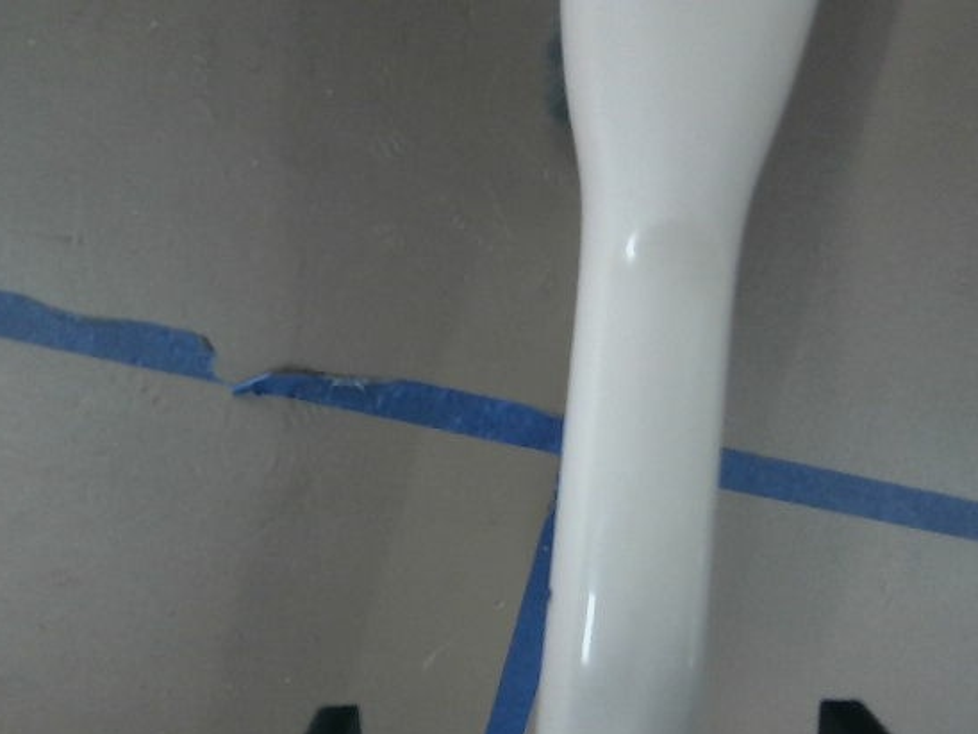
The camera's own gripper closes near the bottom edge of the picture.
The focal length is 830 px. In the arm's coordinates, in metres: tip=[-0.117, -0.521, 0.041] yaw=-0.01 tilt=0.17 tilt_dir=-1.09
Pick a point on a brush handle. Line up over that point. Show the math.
Brush handle: at (677, 81)
Going straight down, the gripper lands at: (559, 620)
Offset right in the picture ~ 0.011 m
Offset up in the picture ~ 0.114 m
Picture right, in the arm's axes = (cos(yaw), sin(yaw)) = (cos(-0.01), sin(-0.01)) = (1.000, -0.010)
Picture up, in the arm's axes = (-sin(yaw), cos(yaw)) = (0.010, 1.000)
Move = offset right * picture right + offset up * picture up = 0.011 * (1.000, -0.010) + 0.114 * (0.010, 1.000) = (0.012, 0.114) m
Target = tip + move = (-0.117, -0.521) + (0.012, 0.114) = (-0.105, -0.407) m
Distance to move = sqrt(0.012**2 + 0.114**2) = 0.115 m
Lined up before the move (within 0.02 m)? 0.115 >= 0.02, so no
